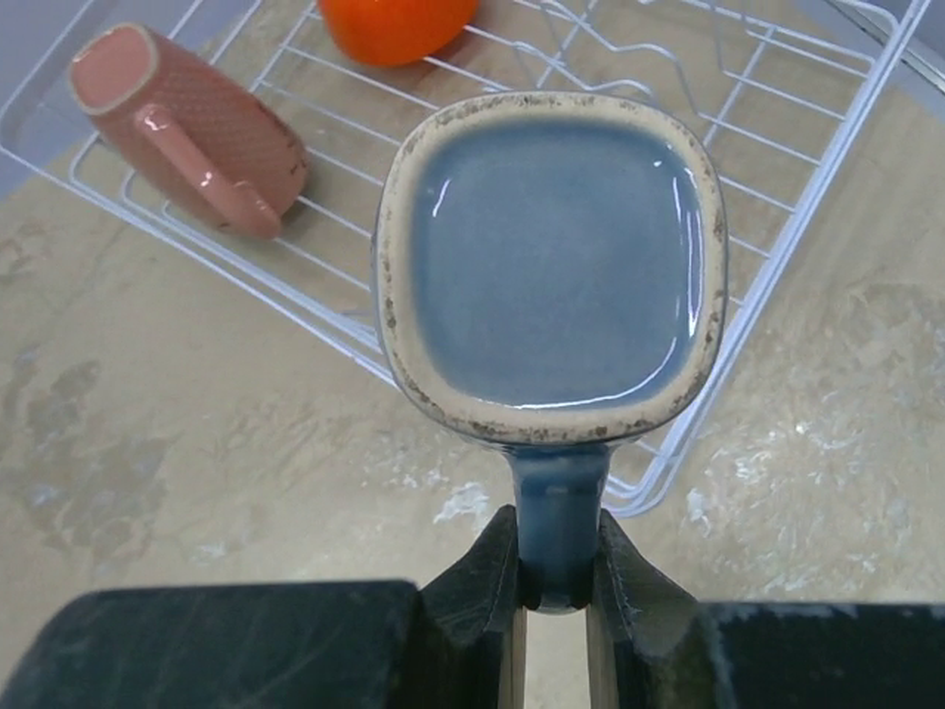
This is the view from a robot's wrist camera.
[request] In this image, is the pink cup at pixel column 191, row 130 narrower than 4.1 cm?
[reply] nope
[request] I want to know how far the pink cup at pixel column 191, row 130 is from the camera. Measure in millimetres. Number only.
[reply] 319
